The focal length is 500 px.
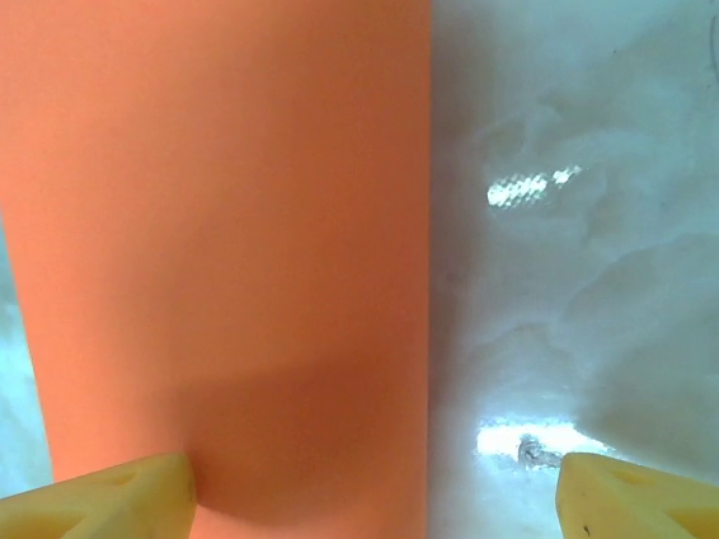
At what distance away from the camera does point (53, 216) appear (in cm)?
9.8

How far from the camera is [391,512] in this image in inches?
4.10

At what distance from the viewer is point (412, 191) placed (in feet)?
0.31

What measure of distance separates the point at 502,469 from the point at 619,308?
4.5 centimetres

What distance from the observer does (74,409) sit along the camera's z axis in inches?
4.21

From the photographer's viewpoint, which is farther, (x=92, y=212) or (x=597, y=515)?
(x=92, y=212)

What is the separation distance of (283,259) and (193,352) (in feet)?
0.08

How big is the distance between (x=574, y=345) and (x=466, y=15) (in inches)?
2.65

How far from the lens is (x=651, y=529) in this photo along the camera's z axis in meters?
0.06

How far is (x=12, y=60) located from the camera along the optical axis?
0.312ft

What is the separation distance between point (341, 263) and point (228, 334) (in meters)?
0.03

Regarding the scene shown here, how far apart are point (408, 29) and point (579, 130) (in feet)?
0.12

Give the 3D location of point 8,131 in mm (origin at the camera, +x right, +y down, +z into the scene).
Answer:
(-68, -27, 98)

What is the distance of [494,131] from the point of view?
9.7 cm

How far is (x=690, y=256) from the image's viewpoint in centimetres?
8.6

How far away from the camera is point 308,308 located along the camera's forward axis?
92mm

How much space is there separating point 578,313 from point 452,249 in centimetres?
2.8

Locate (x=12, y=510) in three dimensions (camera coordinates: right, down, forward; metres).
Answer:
(-0.048, 0.034, 0.069)

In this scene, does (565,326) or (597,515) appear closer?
(597,515)

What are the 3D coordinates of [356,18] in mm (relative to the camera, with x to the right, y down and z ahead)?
(-1, -42, 84)
